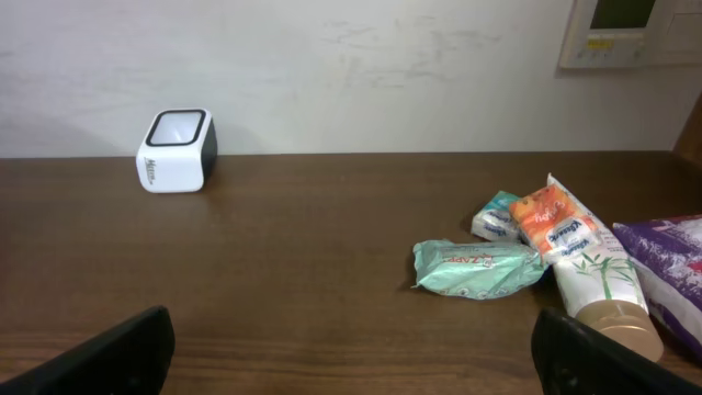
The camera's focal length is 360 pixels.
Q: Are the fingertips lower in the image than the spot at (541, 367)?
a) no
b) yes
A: a
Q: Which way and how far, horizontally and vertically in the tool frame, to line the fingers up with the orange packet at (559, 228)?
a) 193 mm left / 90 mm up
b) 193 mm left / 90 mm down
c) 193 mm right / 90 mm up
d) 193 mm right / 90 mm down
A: d
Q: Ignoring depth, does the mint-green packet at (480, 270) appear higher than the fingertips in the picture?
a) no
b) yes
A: b
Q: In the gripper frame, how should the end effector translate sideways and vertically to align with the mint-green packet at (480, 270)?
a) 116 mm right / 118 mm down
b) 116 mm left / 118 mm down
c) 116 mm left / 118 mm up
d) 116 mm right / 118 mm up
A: a
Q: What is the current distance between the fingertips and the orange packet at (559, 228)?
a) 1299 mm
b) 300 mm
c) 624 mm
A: b
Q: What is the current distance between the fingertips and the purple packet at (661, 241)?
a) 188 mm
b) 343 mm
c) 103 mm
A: b
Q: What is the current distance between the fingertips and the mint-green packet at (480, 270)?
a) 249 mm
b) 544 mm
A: a
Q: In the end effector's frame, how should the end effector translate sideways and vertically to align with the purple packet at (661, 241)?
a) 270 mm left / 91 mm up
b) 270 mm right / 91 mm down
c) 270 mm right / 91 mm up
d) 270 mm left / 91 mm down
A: b
